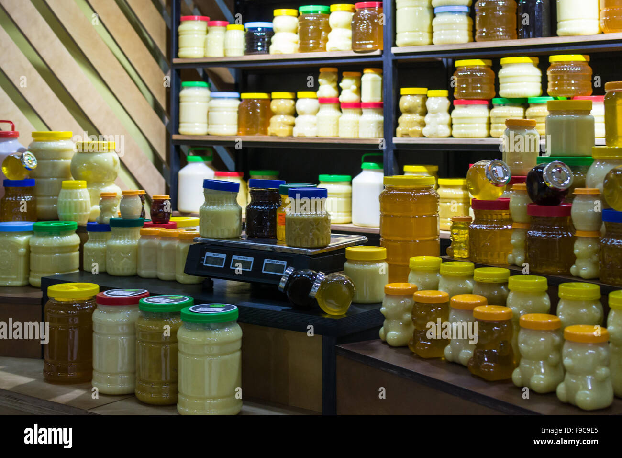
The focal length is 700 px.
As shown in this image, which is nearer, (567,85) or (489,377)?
(489,377)

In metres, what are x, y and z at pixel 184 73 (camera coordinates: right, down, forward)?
(-0.72, -0.89, 3.96)

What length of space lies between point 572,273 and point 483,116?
1.64 m

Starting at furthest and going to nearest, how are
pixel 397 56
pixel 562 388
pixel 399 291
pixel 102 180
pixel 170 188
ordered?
pixel 170 188, pixel 397 56, pixel 102 180, pixel 399 291, pixel 562 388

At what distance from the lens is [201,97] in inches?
148

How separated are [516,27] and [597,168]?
5.40 feet

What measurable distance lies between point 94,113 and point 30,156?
128 cm

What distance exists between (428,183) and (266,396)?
2.23 feet

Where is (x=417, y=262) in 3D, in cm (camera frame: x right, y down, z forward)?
(25, 8, 163)

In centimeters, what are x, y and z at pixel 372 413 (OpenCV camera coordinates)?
(13, 38, 143)

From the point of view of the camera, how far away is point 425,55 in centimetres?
311

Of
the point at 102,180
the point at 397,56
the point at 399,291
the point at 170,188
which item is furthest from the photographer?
the point at 170,188

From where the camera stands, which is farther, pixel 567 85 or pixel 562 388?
pixel 567 85

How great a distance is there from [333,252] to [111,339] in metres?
0.56

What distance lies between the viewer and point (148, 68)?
3.86 m

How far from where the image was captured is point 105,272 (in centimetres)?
211

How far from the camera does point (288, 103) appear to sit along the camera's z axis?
356 cm

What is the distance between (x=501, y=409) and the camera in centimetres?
120

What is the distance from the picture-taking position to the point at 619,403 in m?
1.21

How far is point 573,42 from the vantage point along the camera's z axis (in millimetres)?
2773

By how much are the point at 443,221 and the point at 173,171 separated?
1.59 m

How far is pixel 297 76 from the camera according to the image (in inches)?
156

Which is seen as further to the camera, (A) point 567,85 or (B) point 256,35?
(B) point 256,35
